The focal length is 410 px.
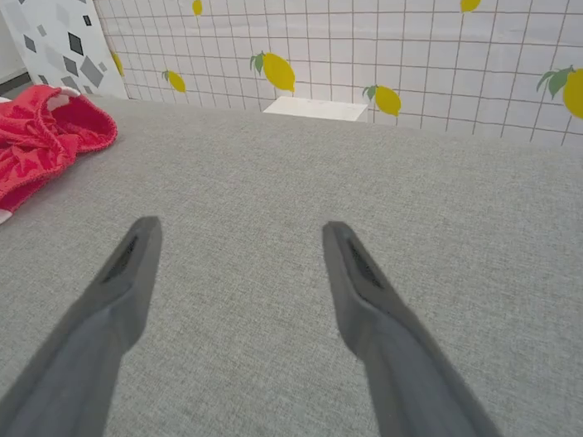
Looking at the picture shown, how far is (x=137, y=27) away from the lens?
3.376 feet

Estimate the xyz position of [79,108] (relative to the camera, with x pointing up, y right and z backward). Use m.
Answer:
(0.108, -0.209, -0.373)

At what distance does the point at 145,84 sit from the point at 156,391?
3.735 feet

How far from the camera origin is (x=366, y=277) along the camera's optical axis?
0.09 meters

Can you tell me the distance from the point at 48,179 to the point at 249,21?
70.6 centimetres

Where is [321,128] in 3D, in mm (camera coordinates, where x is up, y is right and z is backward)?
(86, 29, -396)

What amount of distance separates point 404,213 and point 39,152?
0.30 metres

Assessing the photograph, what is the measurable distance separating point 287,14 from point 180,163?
63.0cm

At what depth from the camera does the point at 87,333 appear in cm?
7.0

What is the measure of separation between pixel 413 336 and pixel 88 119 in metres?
0.40

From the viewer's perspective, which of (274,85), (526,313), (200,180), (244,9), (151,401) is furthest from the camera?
(274,85)

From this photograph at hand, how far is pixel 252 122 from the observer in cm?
42.2

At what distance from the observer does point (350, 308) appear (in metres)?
0.09

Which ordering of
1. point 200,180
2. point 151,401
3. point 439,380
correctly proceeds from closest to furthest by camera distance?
point 439,380, point 151,401, point 200,180

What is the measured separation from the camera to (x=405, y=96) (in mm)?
851

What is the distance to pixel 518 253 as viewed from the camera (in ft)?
0.80

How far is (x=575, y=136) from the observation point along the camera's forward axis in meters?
0.77

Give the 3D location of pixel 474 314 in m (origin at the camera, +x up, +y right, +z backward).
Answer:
(-0.046, 0.087, -0.214)

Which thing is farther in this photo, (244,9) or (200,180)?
(244,9)

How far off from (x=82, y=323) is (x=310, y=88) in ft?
3.02

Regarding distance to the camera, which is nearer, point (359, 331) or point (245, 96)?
point (359, 331)

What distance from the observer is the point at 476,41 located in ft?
2.42

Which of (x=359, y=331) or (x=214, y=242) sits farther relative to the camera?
(x=214, y=242)
